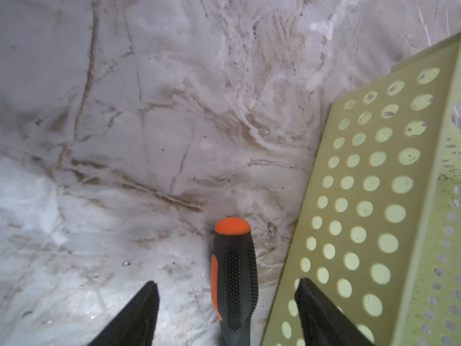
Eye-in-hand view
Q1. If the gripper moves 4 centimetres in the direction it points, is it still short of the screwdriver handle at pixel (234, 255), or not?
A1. no

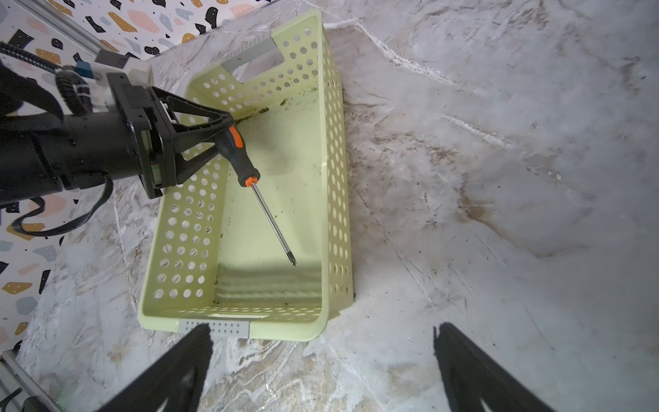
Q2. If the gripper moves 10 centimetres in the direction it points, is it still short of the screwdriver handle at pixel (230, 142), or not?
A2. yes

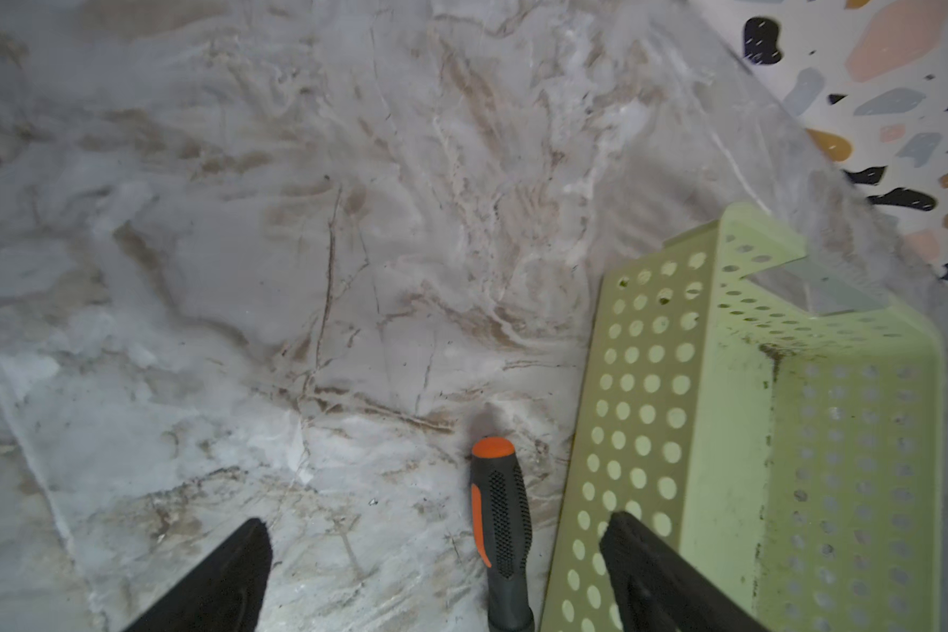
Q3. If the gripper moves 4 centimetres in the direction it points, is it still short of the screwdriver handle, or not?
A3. yes

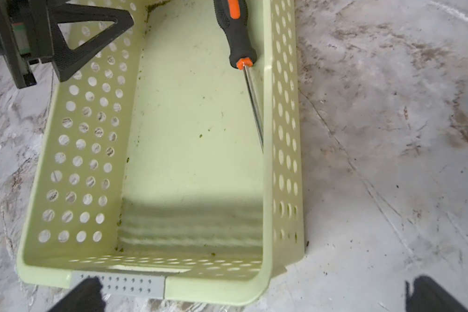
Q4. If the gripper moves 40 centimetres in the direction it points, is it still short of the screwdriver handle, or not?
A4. no

